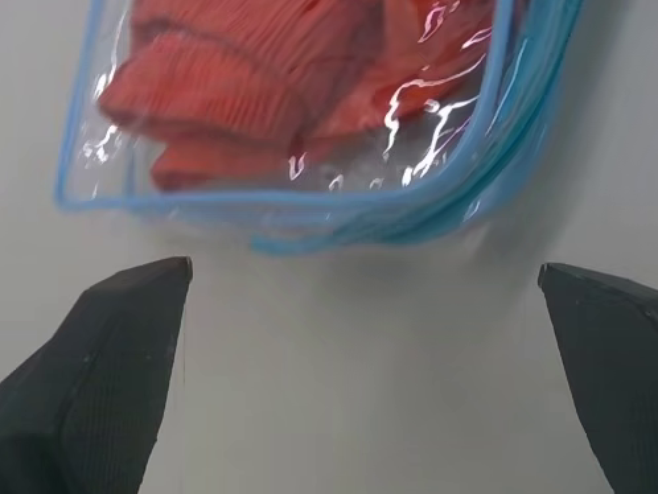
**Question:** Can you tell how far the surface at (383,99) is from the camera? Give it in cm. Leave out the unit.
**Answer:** 12.7

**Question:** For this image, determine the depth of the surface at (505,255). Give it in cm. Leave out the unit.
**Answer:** 13.8

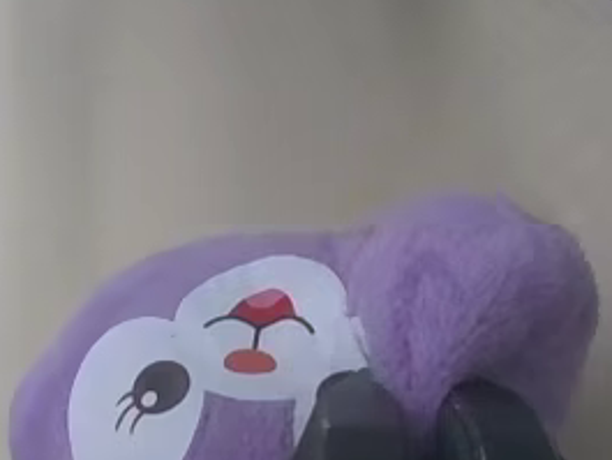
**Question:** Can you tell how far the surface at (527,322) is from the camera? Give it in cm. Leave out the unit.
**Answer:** 9.3

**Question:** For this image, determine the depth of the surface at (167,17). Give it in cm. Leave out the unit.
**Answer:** 23.1

